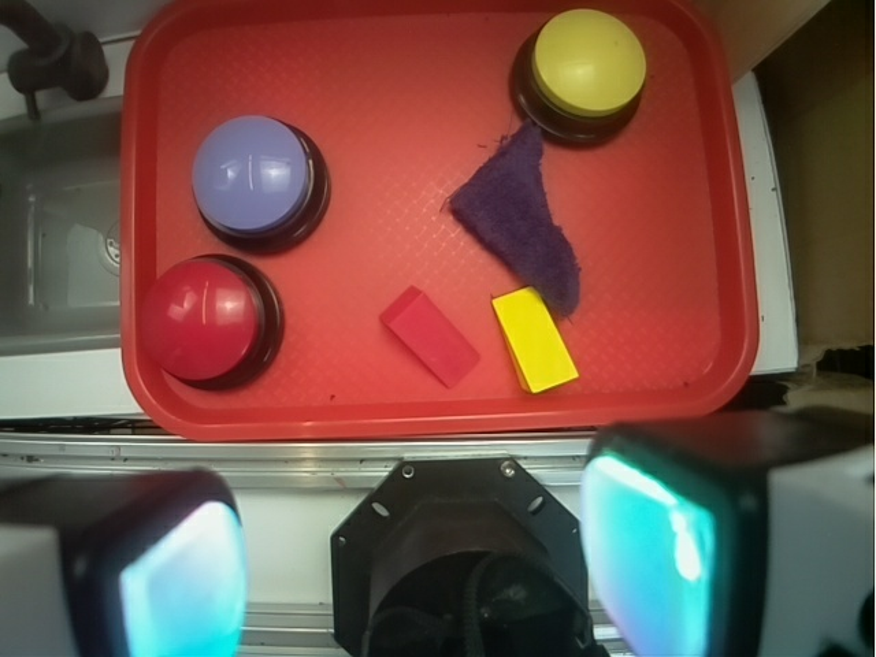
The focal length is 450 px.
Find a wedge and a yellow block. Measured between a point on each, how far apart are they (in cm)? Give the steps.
Wedge: pixel (430, 337), depth ≈ 27.8 cm
Yellow block: pixel (533, 340), depth ≈ 28.0 cm
Offset in the image plane ≈ 6.4 cm
Depth offset = 28.0 − 27.8 = 0.2 cm
Total distance = √(offset in the image plane² + depth offset²) = √(6.4² + 0.2²) = 6.4 cm
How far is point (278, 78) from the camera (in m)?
0.297
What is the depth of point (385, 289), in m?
0.292
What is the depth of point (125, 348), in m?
0.275
